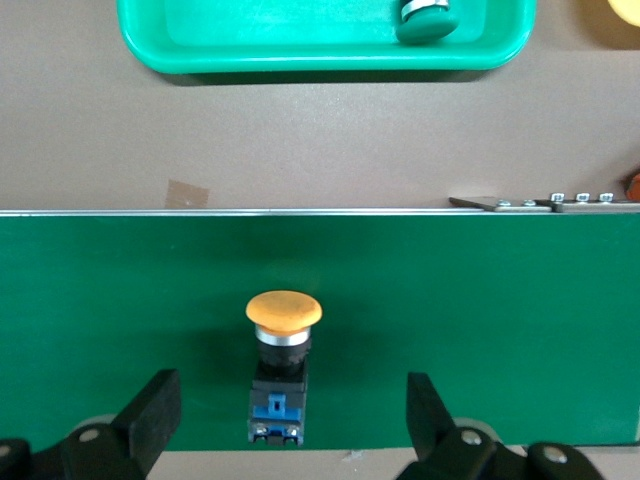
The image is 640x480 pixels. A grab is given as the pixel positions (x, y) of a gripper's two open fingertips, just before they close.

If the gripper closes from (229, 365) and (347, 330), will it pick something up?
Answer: Yes

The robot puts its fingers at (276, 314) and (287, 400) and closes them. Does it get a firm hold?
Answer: No

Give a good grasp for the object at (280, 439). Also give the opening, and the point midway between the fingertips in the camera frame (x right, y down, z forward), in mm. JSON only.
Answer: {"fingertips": [[235, 351], [329, 365]], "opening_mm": 49, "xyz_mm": [-21, 61, 201]}

